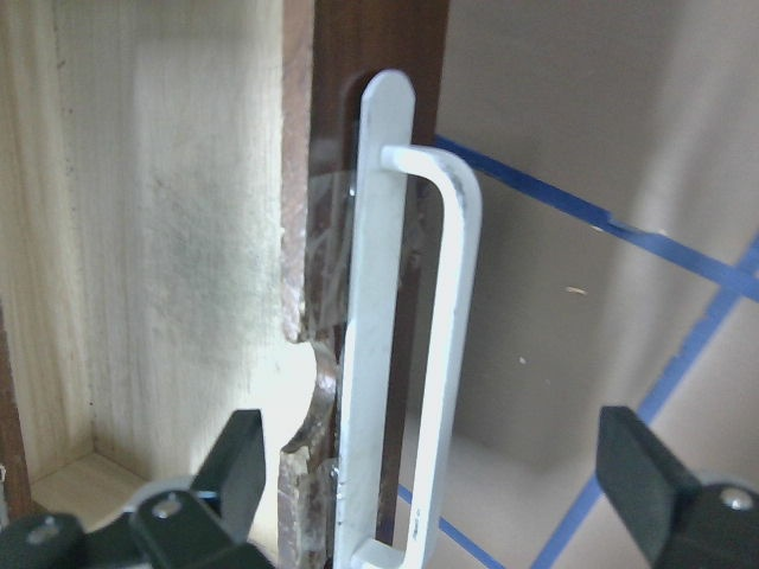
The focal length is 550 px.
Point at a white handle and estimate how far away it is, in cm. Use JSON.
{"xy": [388, 159], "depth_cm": 16.0}
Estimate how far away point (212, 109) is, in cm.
24.5
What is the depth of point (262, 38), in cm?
22.1
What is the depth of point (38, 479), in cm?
36.0
